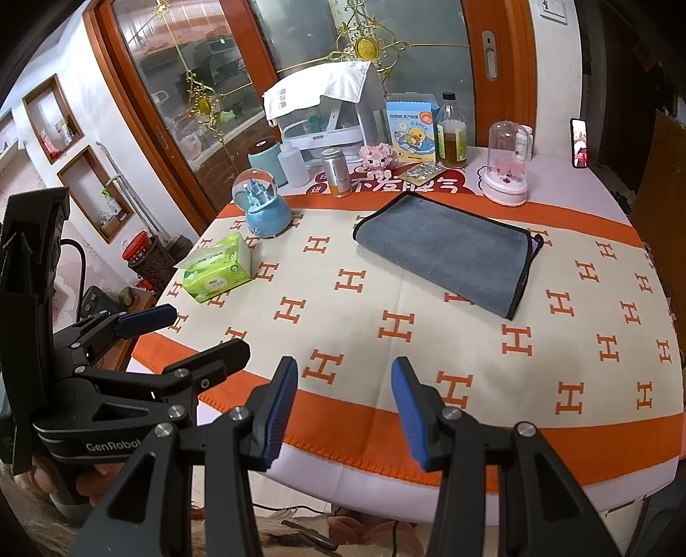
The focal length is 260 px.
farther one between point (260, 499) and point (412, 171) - point (260, 499)
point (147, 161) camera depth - 105.8cm
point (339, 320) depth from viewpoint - 39.1cm
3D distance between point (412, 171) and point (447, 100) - 21.1cm
